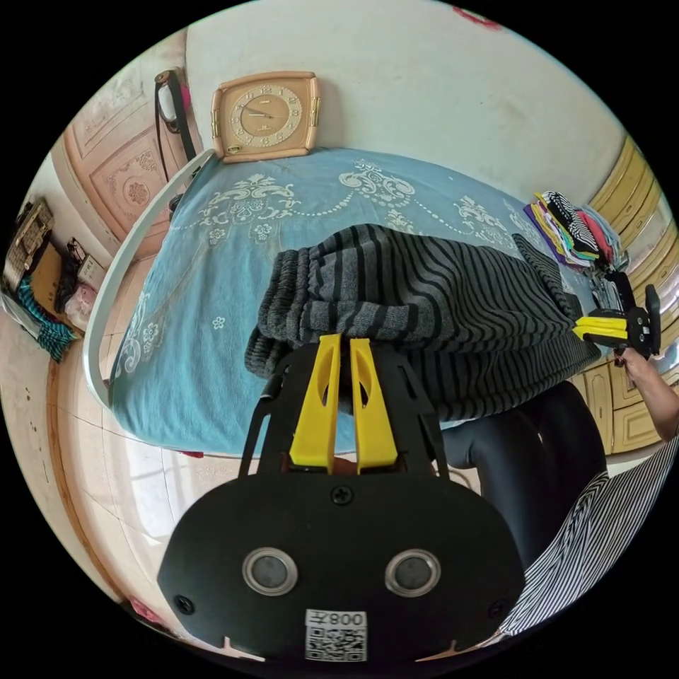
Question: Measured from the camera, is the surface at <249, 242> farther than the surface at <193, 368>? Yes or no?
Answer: Yes.

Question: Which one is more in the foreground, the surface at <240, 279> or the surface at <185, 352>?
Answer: surface at <185, 352>

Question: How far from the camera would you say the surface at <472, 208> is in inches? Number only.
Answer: 24.0

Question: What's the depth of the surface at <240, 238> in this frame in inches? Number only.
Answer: 16.6

